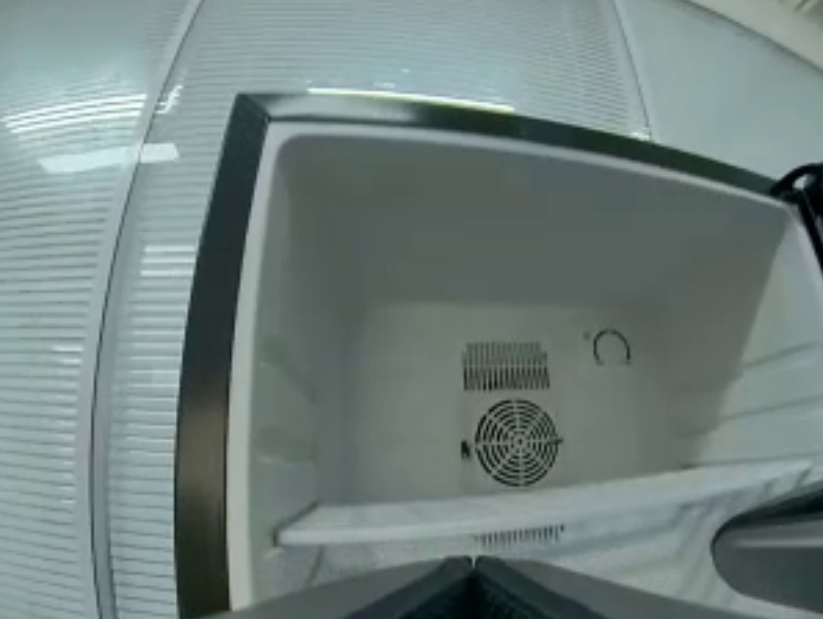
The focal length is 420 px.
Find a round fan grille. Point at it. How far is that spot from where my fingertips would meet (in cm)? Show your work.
Where the fingertips would meet: pixel (497, 543), depth ≈ 11.0 cm
Round fan grille: pixel (512, 440), depth ≈ 38.5 cm
Ahead = object depth - fingertip depth = 38.5 - 11.0 = 27.5 cm
Right of the fingertips ≈ 3.3 cm
Down from the fingertips ≈ 3.0 cm
Distance = √(ahead² + right² + down²) = √(27.5² + 3.3² + 3.0²) = 27.9 cm
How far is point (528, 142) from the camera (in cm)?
21.7
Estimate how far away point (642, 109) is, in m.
0.898
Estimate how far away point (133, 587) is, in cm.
51.8
